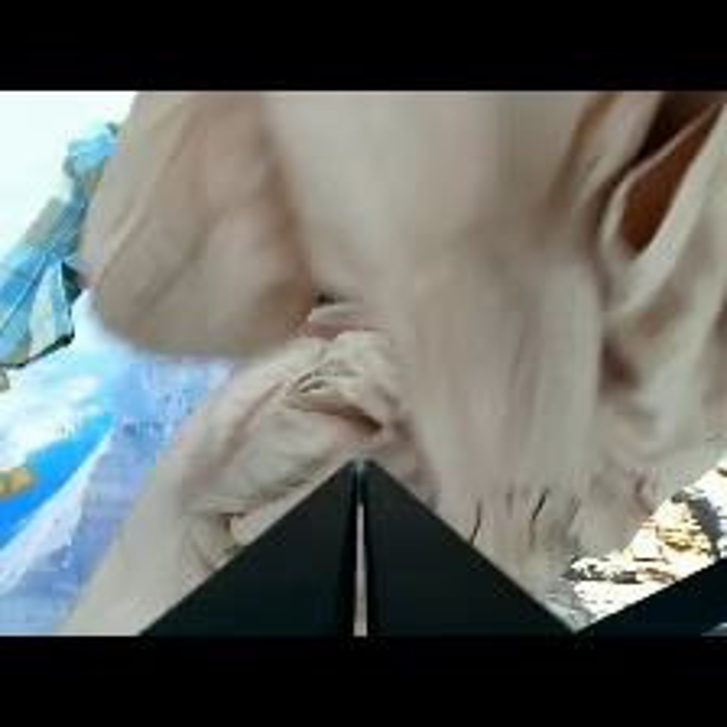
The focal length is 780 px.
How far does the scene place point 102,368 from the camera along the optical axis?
2.417 feet

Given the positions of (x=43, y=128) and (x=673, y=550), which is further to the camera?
(x=43, y=128)

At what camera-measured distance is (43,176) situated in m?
0.822

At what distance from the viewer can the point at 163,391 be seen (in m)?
0.722

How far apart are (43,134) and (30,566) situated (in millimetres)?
464

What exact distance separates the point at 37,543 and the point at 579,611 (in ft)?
1.499

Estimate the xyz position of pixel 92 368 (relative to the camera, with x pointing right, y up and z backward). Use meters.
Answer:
(-0.234, 0.008, -0.737)

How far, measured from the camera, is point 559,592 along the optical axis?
617 millimetres

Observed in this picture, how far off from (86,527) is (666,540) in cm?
48.6

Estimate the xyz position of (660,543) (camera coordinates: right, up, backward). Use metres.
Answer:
(0.256, -0.134, -0.622)

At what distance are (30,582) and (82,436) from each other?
5.25 inches

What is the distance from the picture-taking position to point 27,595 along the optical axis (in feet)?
2.166

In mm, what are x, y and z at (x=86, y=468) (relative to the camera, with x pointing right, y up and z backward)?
(-228, -83, -700)

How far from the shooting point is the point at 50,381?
735 millimetres

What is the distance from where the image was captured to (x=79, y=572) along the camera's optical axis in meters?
0.663

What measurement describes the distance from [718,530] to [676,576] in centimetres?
5.1

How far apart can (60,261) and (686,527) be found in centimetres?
58.3

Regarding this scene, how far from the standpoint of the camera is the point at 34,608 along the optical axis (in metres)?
0.656

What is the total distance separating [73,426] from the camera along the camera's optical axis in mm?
716
